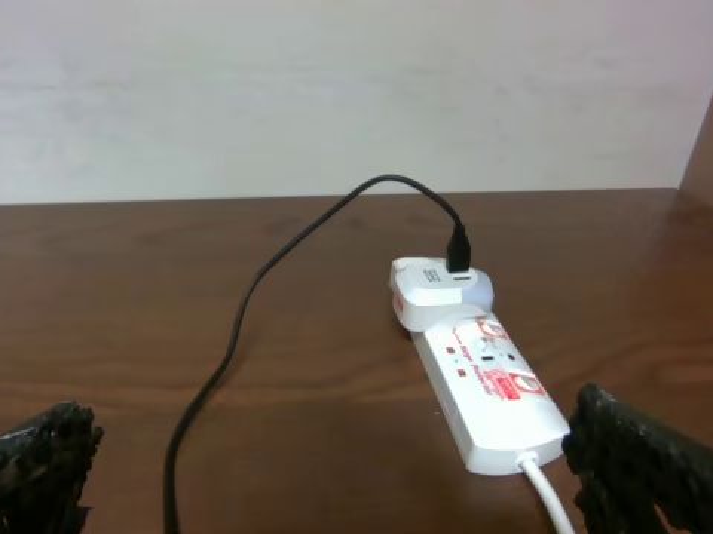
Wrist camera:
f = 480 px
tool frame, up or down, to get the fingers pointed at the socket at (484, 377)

Down

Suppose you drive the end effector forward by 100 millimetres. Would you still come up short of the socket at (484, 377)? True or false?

True

